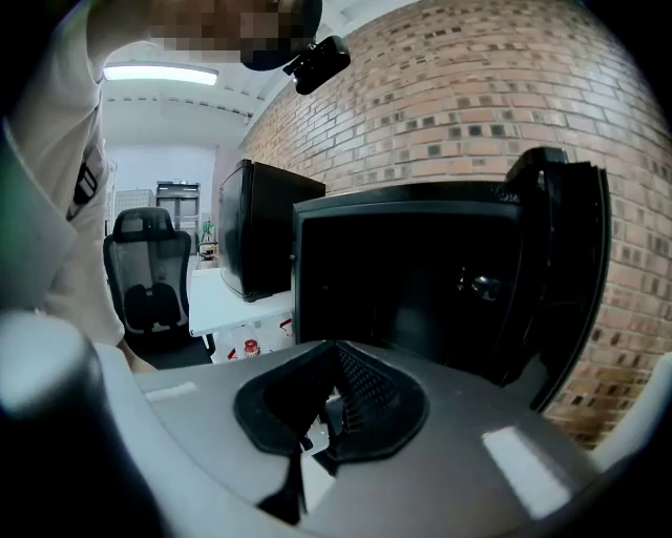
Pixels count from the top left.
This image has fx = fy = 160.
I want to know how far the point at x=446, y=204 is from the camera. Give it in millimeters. Its depth is about 123 mm.
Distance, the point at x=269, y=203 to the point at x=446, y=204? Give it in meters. approx 0.518 m
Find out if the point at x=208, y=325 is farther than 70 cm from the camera nope
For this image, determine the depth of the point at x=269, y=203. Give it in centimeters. 49.2 cm.
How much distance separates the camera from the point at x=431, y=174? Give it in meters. Roughly 0.416 m.
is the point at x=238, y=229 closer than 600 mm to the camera yep
